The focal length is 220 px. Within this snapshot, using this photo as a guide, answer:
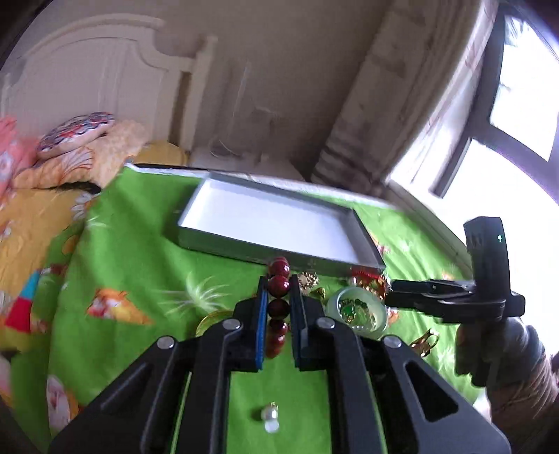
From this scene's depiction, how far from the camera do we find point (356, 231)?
0.384 meters

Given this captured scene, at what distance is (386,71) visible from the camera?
66.5cm

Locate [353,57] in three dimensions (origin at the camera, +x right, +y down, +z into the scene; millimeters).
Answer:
(404, -939, 838)

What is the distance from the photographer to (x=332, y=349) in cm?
6.1

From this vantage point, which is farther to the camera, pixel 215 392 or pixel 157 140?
pixel 157 140

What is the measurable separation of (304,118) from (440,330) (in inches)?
43.53

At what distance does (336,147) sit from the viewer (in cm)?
88.5

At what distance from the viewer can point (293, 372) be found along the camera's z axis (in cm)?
16.4

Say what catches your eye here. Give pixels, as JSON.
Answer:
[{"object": "pale green bangle", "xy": [356, 311]}, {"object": "dark red bead bracelet", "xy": [278, 307]}]

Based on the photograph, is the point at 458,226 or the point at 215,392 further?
the point at 458,226

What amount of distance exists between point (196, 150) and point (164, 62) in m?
0.478

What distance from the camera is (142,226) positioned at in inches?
9.40

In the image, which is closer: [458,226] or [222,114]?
[458,226]

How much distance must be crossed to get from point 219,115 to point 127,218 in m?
0.873

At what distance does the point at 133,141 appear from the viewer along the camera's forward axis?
26.58 inches

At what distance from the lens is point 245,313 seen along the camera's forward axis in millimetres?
85

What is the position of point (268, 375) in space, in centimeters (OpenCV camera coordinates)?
(-0.9, 12.6, 15.6)

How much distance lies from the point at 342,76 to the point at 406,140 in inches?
23.88
